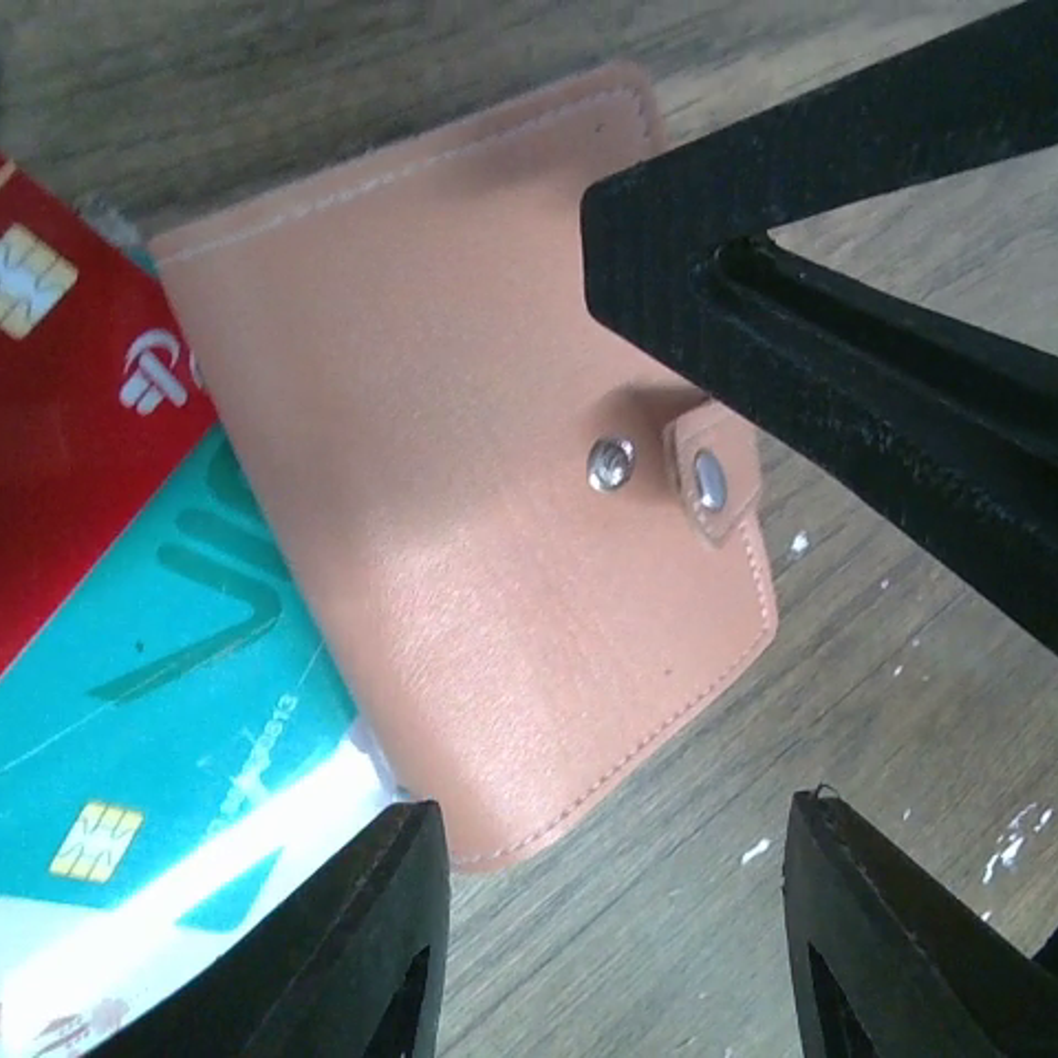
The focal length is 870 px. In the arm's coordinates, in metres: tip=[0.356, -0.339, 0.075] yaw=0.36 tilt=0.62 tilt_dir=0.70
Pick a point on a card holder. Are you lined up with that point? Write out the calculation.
Card holder: at (532, 616)
Going straight down, the gripper lands at: (459, 714)
Gap right in the image ≈ 0.013 m
Gap up in the image ≈ 0.013 m
Image right, in the arm's axes = (cos(yaw), sin(yaw)) = (cos(0.36), sin(0.36)) = (0.936, 0.352)
Image up, in the arm's axes = (-sin(yaw), cos(yaw)) = (-0.352, 0.936)
Move = gap right × image right + gap up × image up = 0.013 × (0.936, 0.352) + 0.013 × (-0.352, 0.936) = (0.008, 0.017) m
Goal = tip + move = (0.356, -0.339) + (0.008, 0.017) = (0.364, -0.322) m
Length of the move = √(0.008² + 0.017²) = 0.019 m
Lined up (within 0.02 m)? 0.019 < 0.02, so yes
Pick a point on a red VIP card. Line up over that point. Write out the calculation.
Red VIP card: at (54, 402)
Going straight down, the gripper lands at: (459, 714)
Gap right in the image ≈ -0.045 m
Gap up in the image ≈ 0.048 m
Image right, in the arm's axes = (cos(yaw), sin(yaw)) = (cos(0.36), sin(0.36)) = (0.936, 0.352)
Image up, in the arm's axes = (-sin(yaw), cos(yaw)) = (-0.352, 0.936)
Move = gap right × image right + gap up × image up = -0.045 × (0.936, 0.352) + 0.048 × (-0.352, 0.936) = (-0.059, 0.029) m
Goal = tip + move = (0.356, -0.339) + (-0.059, 0.029) = (0.297, -0.310) m
Length of the move = √((-0.059)² + 0.029²) = 0.066 m
Lined up already (within 0.02 m)? 0.066 ≥ 0.02, so no
